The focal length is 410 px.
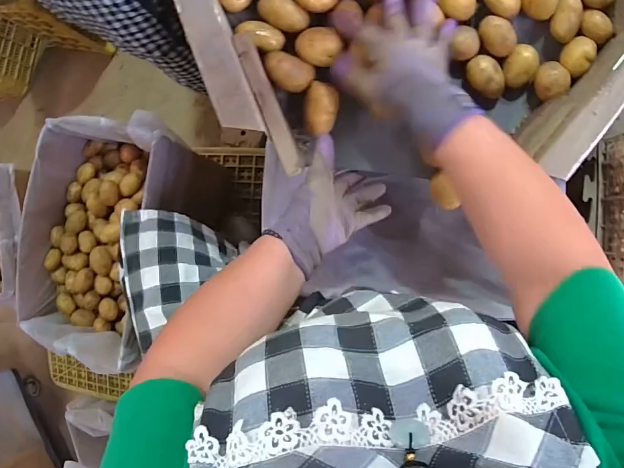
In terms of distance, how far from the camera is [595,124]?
13.38 inches

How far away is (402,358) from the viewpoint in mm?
253

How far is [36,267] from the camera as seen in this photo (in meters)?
0.725

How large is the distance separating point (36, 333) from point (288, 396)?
73.0 centimetres

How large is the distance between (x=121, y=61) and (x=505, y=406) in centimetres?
168.3

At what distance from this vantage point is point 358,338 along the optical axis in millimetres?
276

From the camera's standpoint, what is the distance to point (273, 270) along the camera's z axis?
1.231 feet

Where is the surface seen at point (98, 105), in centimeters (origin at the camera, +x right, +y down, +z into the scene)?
(-83.2, -51.8, 140.3)

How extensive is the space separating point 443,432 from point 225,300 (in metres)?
0.216

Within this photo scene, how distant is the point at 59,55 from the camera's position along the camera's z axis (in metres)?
1.418

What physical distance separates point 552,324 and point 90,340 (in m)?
0.764

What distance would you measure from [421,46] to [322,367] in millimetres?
329

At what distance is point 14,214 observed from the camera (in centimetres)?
74.3

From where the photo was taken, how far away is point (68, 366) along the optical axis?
1088mm

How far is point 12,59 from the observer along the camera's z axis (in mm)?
1365

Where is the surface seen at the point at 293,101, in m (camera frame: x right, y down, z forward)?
(-0.024, -0.161, 0.485)

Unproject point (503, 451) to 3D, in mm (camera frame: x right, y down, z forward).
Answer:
(95, 107, 168)

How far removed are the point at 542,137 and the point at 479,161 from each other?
0.126 metres
